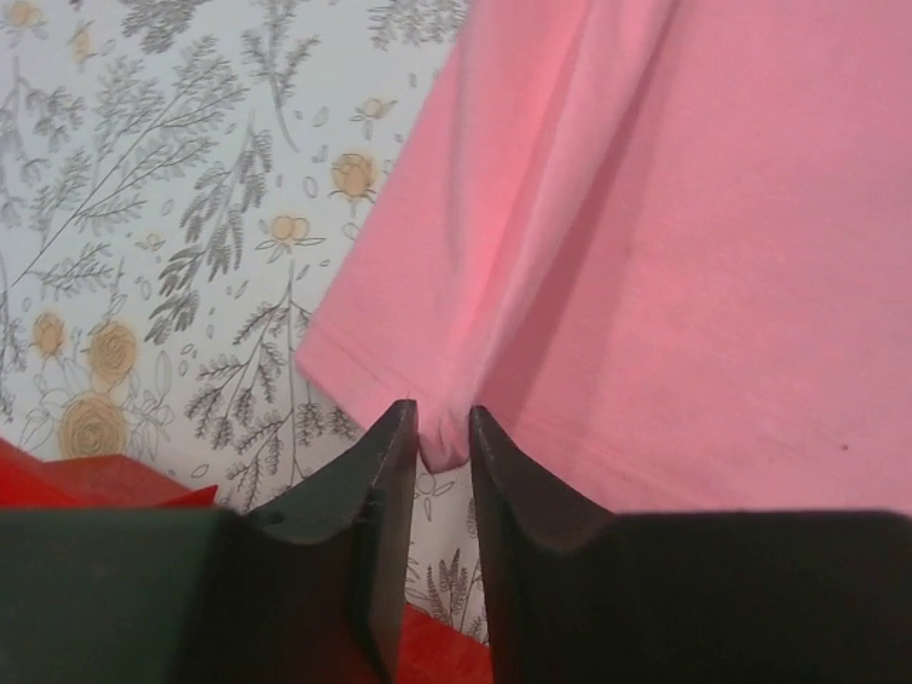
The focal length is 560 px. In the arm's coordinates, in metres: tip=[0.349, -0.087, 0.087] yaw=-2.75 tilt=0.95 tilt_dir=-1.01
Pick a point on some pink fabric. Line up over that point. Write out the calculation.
Pink fabric: pixel (634, 242)
Spot straight below the gripper: (484, 402)
Error right in the image ~ 0.057 m
Error up in the image ~ 0.061 m
Image right, in the arm's axes = (cos(yaw), sin(yaw)) = (cos(-2.75), sin(-2.75)) = (-0.924, -0.382)
Image up, in the arm's axes = (-sin(yaw), cos(yaw)) = (0.382, -0.924)
Move = error right * image right + error up * image up = 0.057 * (-0.924, -0.382) + 0.061 * (0.382, -0.924) = (-0.029, -0.078) m
New position = tip + move = (0.349, -0.087) + (-0.029, -0.078) = (0.320, -0.165) m
Length of the move = sqrt((-0.029)**2 + (-0.078)**2) = 0.083 m
Lined up before moving (within 0.02 m)? 0.083 >= 0.02, so no
